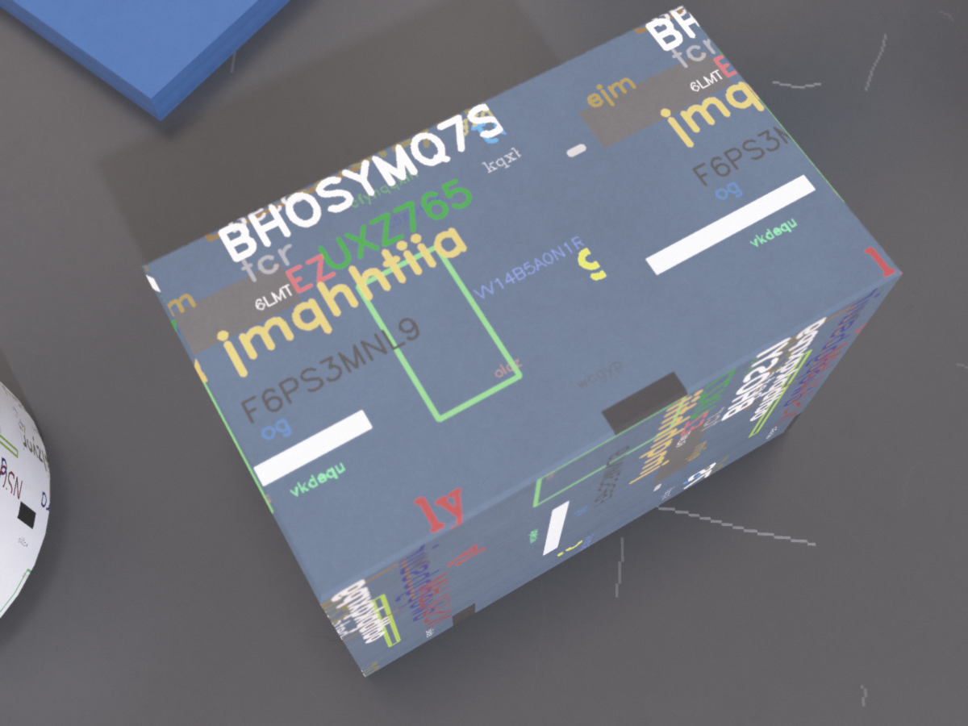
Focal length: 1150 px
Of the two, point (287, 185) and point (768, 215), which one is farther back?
Point (287, 185).
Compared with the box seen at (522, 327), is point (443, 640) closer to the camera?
No.
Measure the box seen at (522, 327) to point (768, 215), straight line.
Approx. 4.8 centimetres.
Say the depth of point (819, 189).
Approx. 20.3 centimetres.
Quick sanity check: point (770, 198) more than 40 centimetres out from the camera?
No.
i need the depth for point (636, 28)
Approx. 21.7 centimetres.
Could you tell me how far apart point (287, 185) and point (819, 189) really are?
Approx. 14.3 centimetres.
